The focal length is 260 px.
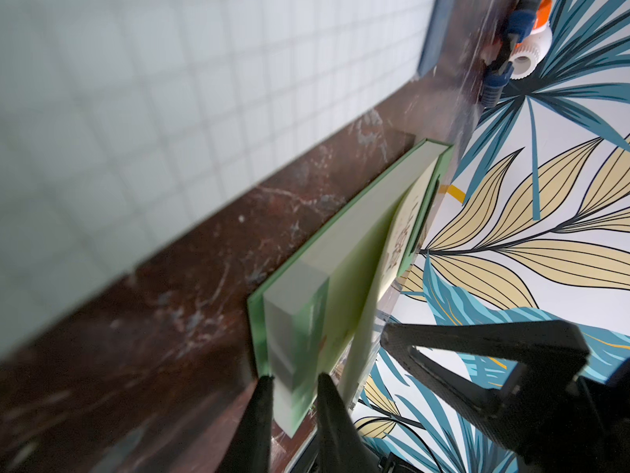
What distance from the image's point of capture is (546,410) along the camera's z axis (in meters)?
0.128

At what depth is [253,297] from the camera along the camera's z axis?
7.2 centimetres

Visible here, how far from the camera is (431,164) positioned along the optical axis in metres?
0.145

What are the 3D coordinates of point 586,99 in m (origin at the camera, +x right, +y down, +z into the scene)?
(0.419, -0.199, 0.447)

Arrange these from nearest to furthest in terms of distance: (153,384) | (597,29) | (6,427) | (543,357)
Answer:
(6,427)
(153,384)
(543,357)
(597,29)

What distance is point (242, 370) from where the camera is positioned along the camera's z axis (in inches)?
3.50

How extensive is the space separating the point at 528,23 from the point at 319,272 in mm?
312

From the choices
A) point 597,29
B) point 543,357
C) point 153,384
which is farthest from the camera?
point 597,29

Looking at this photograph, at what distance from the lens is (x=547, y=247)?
475 mm

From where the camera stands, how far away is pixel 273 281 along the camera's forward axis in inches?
3.03

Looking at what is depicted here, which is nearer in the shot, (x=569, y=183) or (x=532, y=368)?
(x=532, y=368)

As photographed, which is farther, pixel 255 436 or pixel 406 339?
pixel 406 339

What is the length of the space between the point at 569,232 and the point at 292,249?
0.560 m

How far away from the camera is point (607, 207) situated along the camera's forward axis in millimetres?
440

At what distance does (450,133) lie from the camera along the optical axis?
0.263m

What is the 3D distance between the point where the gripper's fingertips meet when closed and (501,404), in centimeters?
11.0

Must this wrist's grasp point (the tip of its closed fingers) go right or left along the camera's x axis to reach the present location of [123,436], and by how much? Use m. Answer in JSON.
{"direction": "left", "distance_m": 0.033}

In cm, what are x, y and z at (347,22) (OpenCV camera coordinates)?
(0.5, -3.1, 4.1)

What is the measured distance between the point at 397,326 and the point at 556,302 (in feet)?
1.600

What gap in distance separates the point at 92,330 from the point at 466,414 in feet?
0.563

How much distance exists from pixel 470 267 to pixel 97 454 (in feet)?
1.919

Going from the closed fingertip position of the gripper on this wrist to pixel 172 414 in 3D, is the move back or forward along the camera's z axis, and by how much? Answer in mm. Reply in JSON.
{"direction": "back", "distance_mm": 30}

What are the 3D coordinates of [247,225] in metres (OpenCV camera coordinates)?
(-0.016, -0.002, 0.061)

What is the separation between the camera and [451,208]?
1.763 feet

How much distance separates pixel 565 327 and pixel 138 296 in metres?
0.163

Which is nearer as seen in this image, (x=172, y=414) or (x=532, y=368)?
(x=172, y=414)

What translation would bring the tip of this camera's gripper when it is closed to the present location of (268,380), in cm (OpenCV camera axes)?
(-0.8, -0.5, -0.6)
